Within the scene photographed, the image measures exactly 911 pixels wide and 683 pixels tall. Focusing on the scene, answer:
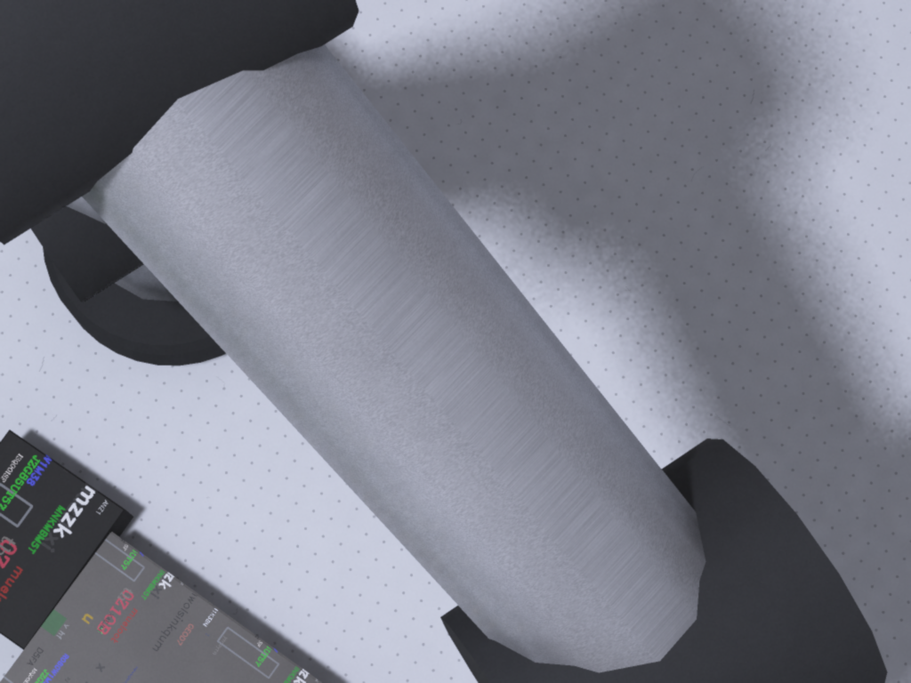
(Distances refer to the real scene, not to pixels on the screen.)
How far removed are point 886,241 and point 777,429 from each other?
114 millimetres

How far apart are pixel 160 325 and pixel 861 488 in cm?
35.6

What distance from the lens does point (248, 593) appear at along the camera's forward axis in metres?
1.030

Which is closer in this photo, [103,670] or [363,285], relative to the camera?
[363,285]

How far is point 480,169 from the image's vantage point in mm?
1075

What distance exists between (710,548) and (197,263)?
0.188 meters

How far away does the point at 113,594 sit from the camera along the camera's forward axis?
998 millimetres

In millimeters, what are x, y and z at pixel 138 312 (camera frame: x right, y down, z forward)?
(-155, -14, 1023)

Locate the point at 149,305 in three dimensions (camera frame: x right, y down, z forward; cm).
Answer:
(-15.0, -1.8, 102.4)

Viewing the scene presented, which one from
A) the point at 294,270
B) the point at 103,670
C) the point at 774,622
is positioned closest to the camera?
the point at 294,270

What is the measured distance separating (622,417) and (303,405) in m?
0.512

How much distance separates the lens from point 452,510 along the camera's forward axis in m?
0.569

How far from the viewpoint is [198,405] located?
1.049m

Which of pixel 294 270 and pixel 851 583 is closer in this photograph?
pixel 294 270

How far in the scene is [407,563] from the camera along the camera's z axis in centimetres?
103.3

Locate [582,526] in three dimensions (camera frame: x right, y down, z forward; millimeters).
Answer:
(35, 51, 582)

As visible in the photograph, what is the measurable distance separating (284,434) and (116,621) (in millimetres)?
126

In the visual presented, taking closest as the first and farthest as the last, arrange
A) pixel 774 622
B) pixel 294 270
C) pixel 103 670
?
pixel 294 270 < pixel 774 622 < pixel 103 670

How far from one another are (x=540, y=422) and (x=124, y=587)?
18.82 inches

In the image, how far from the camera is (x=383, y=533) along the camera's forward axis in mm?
1036

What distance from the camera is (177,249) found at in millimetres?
520

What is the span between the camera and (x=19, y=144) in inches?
18.68

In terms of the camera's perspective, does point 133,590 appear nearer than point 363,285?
No
